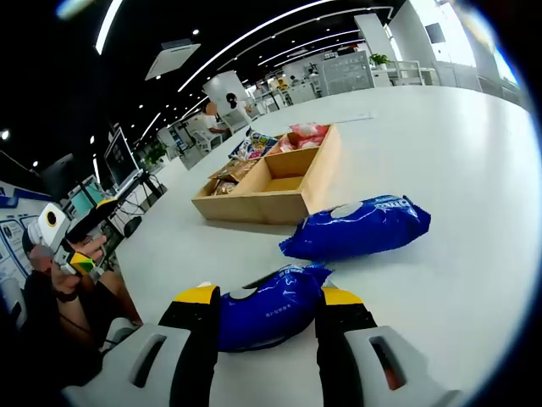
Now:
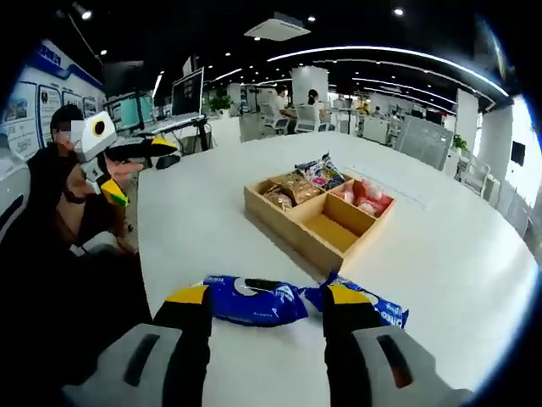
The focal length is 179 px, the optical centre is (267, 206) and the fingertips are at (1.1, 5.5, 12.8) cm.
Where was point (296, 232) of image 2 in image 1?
[249, 204]
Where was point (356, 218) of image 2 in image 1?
[303, 159]
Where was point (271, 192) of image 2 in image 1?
[216, 188]
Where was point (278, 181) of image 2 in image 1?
[216, 175]
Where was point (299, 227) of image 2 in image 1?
[246, 197]
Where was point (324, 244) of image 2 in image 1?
[274, 194]
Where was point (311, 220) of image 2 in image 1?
[263, 188]
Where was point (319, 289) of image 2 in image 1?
[296, 237]
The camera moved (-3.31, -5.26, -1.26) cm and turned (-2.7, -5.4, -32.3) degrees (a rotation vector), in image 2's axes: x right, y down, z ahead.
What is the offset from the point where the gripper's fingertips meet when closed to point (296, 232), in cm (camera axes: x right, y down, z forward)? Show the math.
Match in image 1: (249, 204)
Lens distortion: small
Corrected for the turn = (249, 204) rotated by (2.7, 5.4, 32.3) degrees = (271, 191)
Parallax in y = 191 - 232 = -41 px
Pixels from centre = 191 - 206 = -15 px
Depth = (focal length * move down - pixels from centre * move ahead) / parallax = (179 * (-5.26) - (-15) * (-1.26)) / (-41) = (-941.54 - 18.9) / (-41) = -960.44 / (-41) = 23.4 cm
Right of the camera = (x - centre x) * depth / focal length = (296 - 267) * 23.4 / 179 = 3.8 cm
Down from the camera = (y - centre y) * depth / focal length = (232 - 206) * 23.4 / 179 = 3.4 cm
From the fingertips = (right, down, depth) - fingertips = (3.8, 3.4, 23.4) - (1.1, 5.5, 12.8) = (2.7, -2.1, 10.6) cm
Between the fingers? no
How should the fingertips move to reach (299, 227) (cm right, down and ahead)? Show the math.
Match in image 1: (246, 197)
Lens distortion: small
Corrected for the turn = (246, 197) rotated by (2.7, 5.4, 32.3) degrees = (272, 184)
Parallax in y = 184 - 227 = -43 px
Pixels from centre = 184 - 206 = -22 px
Depth = (focal length * move down - pixels from centre * move ahead) / parallax = (179 * (-5.26) - (-22) * (-1.26)) / (-43) = (-941.54 - 27.72) / (-43) = -969.26 / (-43) = 22.5 cm
Right of the camera = (x - centre x) * depth / focal length = (299 - 267) * 22.5 / 179 = 4.0 cm
Down from the camera = (y - centre y) * depth / focal length = (227 - 206) * 22.5 / 179 = 2.6 cm
From the fingertips = (right, down, depth) - fingertips = (4.0, 2.6, 22.5) - (1.1, 5.5, 12.8) = (2.9, -2.9, 9.7) cm
Between the fingers? no
